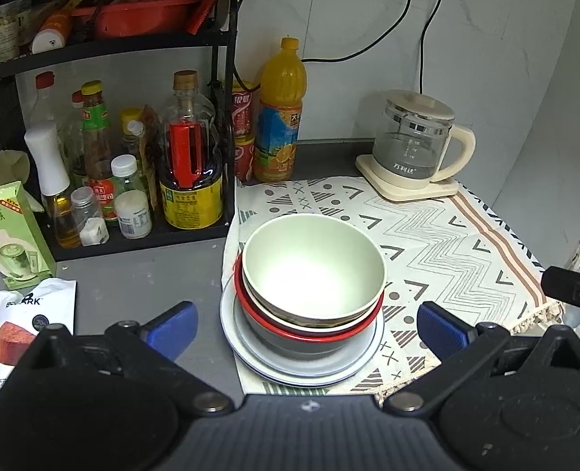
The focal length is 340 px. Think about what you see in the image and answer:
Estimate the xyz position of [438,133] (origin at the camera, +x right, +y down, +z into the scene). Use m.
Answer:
(0.280, -0.193, 0.567)

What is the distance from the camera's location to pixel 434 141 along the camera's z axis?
577mm

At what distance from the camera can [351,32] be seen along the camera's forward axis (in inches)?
21.86

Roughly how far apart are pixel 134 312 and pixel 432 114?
0.583 meters

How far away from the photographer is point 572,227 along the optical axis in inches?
33.92

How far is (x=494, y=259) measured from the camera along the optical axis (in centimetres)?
55.2

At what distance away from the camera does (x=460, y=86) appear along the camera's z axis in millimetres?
733

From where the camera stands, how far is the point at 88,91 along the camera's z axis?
357 mm

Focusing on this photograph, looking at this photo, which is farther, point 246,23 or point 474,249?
point 474,249

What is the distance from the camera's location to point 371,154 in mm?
735

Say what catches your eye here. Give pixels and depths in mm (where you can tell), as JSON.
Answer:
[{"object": "glass kettle", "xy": [415, 145]}, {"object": "orange juice bottle", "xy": [278, 114], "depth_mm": 544}, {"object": "patterned cloth", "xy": [438, 239], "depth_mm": 578}, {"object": "red-rimmed grey bowl", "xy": [312, 341], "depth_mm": 297}, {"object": "pale green bowl", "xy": [312, 270], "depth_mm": 405}, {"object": "green carton", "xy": [6, 234]}]

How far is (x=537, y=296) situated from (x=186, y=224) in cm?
63.5

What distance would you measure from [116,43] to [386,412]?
0.412m

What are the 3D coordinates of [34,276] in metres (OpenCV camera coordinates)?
(-0.381, 0.064, 0.388)

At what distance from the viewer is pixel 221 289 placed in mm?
456

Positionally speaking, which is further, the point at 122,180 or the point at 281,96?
the point at 281,96

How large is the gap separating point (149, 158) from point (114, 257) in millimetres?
160

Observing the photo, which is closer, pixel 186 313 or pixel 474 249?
pixel 186 313
